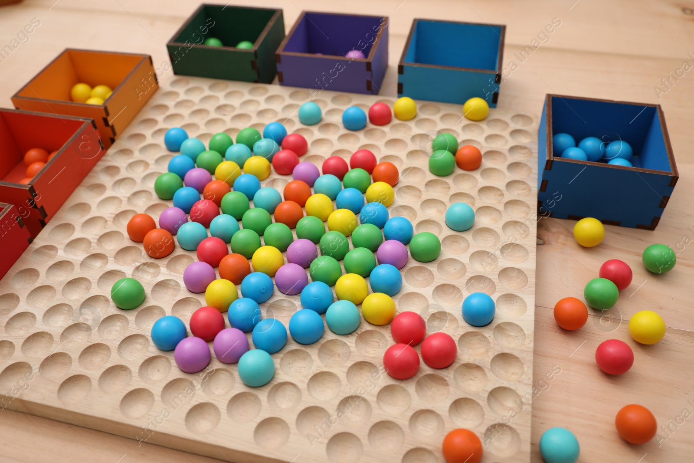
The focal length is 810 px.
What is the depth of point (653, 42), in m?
0.46
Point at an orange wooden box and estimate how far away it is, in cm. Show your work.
Location: (93, 73)
Edges: (12, 97), (158, 84)
Span in pixels = √((158 − 12)² + (97 − 84)²) = 147 px
Actual span ≈ 7.4 cm
Depth = focal length × actual span / span in pixels = 810 × 7.4 / 147 = 40.8 cm
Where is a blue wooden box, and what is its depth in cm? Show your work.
Location: (601, 178)
Edges: (538, 130), (672, 193)
Span in pixels = √((672 − 538)² + (193 − 130)²) = 148 px
Actual span ≈ 6.5 cm
Depth = focal length × actual span / span in pixels = 810 × 6.5 / 148 = 35.6 cm
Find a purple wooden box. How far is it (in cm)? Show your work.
Location: (329, 50)
Edges: (277, 57), (387, 48)
Span in pixels = √((387 − 277)² + (57 − 48)²) = 110 px
Actual span ≈ 5.7 cm
Depth = focal length × actual span / span in pixels = 810 × 5.7 / 110 = 42.0 cm
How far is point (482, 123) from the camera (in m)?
0.39
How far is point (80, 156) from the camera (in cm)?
37.1
